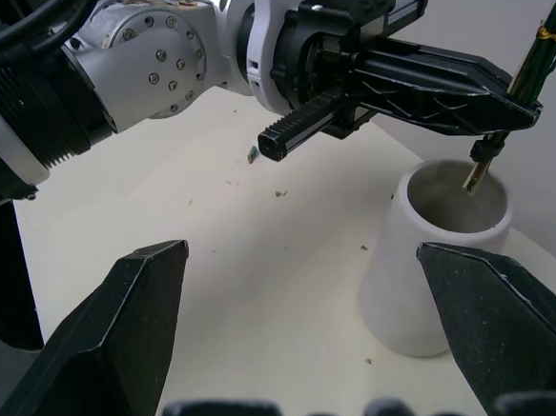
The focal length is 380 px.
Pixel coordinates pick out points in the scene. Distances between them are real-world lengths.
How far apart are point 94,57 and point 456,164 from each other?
0.194 m

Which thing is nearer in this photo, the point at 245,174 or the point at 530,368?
the point at 530,368

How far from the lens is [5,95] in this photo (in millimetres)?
151

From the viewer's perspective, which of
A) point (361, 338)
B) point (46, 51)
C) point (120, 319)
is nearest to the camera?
point (120, 319)

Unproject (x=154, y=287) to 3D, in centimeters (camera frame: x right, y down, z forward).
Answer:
(-2.6, 1.7, 7.7)

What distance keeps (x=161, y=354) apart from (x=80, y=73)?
0.141 meters

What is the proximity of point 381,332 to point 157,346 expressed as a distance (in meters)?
0.237

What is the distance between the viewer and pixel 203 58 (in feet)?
0.658

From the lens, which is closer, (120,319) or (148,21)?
(120,319)

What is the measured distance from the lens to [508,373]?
0.071 meters

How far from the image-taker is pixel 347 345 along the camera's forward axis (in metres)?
0.295

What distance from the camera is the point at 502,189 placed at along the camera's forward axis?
20.5 centimetres

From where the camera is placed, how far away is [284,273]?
1.105 feet

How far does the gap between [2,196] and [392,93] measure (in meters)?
0.181

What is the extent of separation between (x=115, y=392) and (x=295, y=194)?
13.47 inches

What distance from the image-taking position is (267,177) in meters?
0.416

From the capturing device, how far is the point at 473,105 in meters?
0.139

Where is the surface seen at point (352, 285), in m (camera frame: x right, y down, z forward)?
(0.064, 0.067, 0.327)

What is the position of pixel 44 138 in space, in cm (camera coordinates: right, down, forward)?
(-10.6, -3.1, 16.8)

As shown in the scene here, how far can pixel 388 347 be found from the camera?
290 millimetres

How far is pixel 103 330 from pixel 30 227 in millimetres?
409

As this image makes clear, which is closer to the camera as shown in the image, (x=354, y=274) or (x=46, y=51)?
(x=46, y=51)

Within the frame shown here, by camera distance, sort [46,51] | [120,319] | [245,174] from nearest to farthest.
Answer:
[120,319], [46,51], [245,174]
